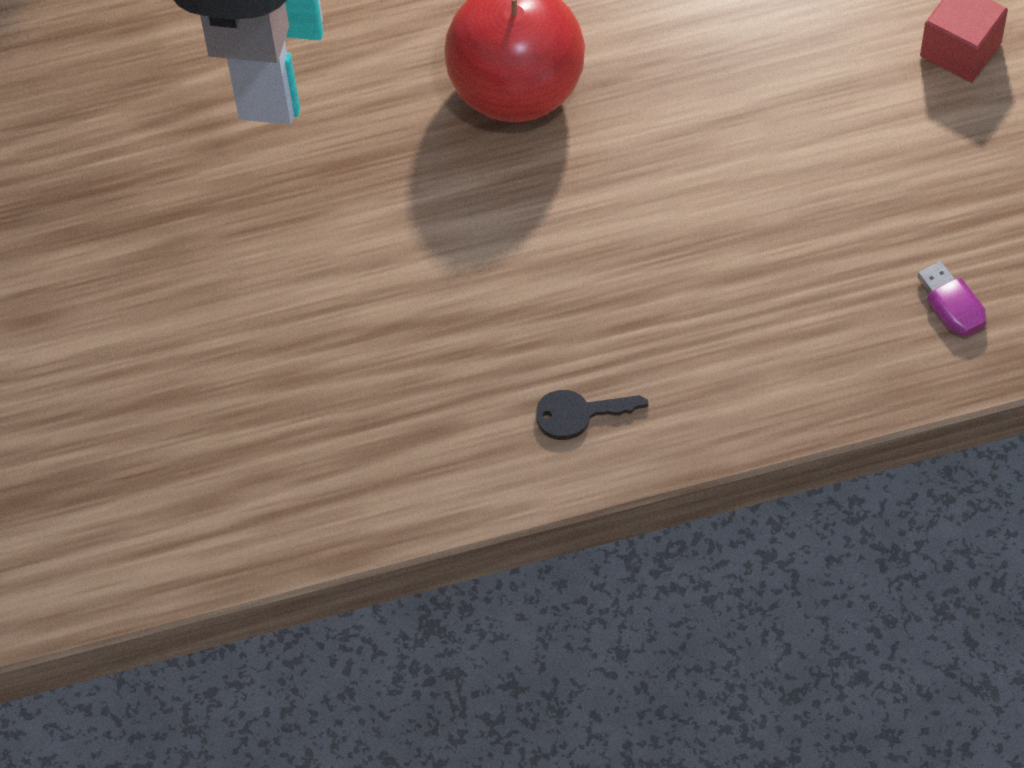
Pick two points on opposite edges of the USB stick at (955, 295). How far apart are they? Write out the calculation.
Actual size ≈ 1.8 cm
Opposite edges: (935, 311), (968, 287)
Apparent size = sqrt((968 - 935)^2 + (311 - 287)^2) = 41 px
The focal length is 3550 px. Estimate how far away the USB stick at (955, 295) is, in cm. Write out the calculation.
Distance = focal length * actual size / apparent size = 3550 * 1.8 / 41 = 155.9 cm
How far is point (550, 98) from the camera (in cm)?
156.4
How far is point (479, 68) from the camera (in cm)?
155.5
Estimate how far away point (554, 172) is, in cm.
158.1
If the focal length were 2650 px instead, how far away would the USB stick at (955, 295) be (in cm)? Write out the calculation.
Distance = focal length * actual size / apparent size = 2650 * 1.8 / 41 = 116.3 cm
